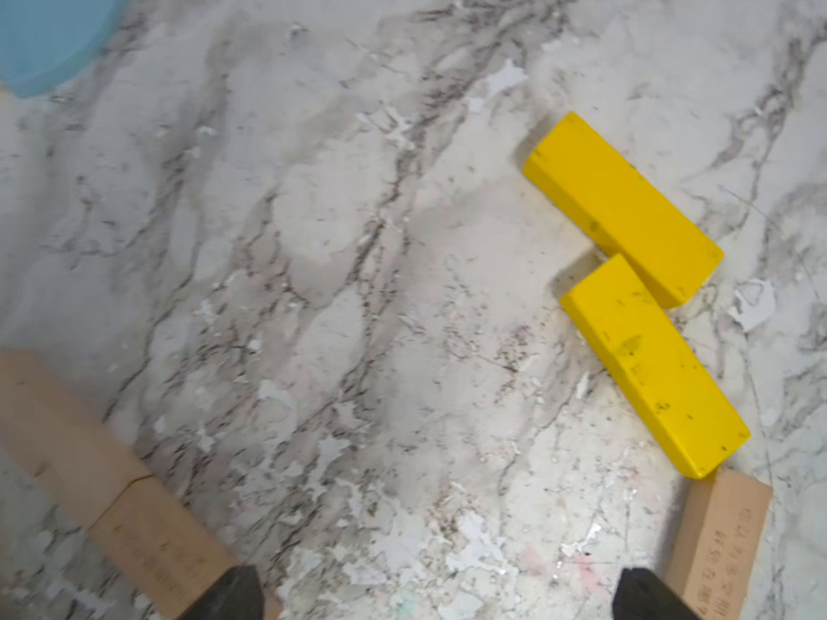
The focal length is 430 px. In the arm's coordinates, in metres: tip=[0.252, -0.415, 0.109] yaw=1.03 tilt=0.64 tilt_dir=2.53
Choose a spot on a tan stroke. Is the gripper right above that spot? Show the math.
Tan stroke: pixel (97, 476)
Where the gripper would land: (421, 504)
Gap right in the image ≈ -0.129 m
Gap up in the image ≈ 0.013 m
Image right, in the arm's axes = (cos(yaw), sin(yaw)) = (cos(1.03), sin(1.03)) = (0.515, 0.857)
Image up, in the arm's axes = (-sin(yaw), cos(yaw)) = (-0.857, 0.515)
Move = gap right · image right + gap up · image up = -0.129 · (0.515, 0.857) + 0.013 · (-0.857, 0.515) = (-0.078, -0.104) m
New position = tip + move = (0.252, -0.415) + (-0.078, -0.104) = (0.174, -0.519) m
Distance to move = √((-0.078)² + (-0.104)²) = 0.130 m
Lined up (within 0.02 m)? 0.130 ≥ 0.02, so no
